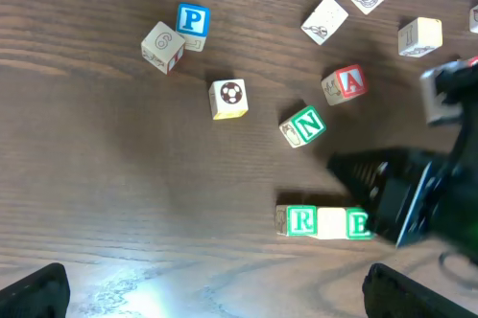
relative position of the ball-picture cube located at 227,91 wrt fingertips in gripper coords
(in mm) 13 millimeters right, 12 millimeters up, 227 millimeters forward.
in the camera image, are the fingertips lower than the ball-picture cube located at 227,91 Yes.
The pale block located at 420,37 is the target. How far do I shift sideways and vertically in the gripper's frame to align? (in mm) 226 millimeters right, 57 millimeters up.
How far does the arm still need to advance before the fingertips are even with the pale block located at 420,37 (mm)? Approx. 296 millimeters.
